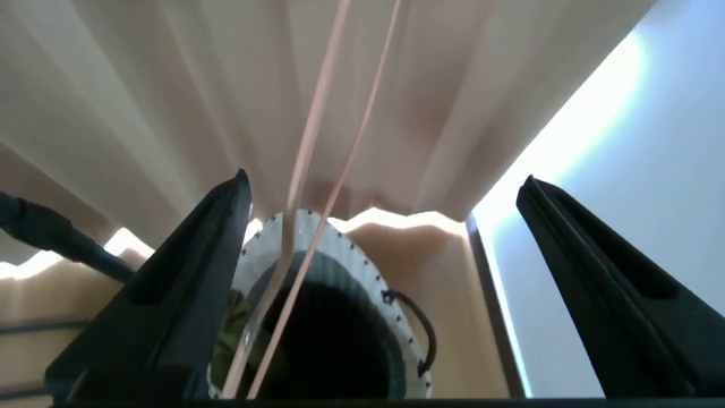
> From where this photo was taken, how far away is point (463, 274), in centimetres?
around 109.0 centimetres
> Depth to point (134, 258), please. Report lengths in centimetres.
around 99.8 centimetres
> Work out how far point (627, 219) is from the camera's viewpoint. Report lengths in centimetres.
around 61.4 centimetres
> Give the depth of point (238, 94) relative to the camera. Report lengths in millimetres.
around 622 millimetres
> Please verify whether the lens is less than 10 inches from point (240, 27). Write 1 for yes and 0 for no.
0
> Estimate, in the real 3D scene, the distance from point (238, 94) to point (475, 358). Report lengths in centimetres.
around 88.6 centimetres
